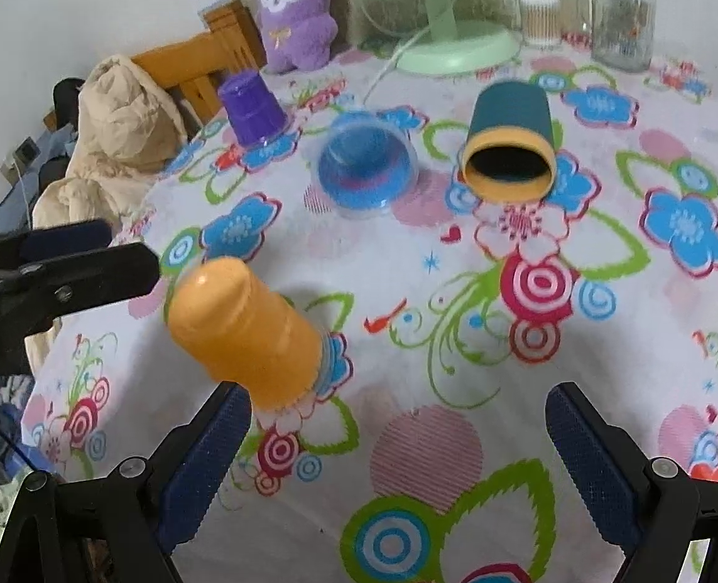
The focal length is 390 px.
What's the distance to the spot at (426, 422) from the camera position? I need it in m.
about 0.197 m
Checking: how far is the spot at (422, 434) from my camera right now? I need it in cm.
about 19.3 cm
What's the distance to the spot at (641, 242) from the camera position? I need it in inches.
about 8.2 in
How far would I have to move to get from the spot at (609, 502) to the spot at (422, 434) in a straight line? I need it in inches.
about 5.3 in
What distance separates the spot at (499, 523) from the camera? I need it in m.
about 0.155 m
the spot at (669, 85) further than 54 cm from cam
no
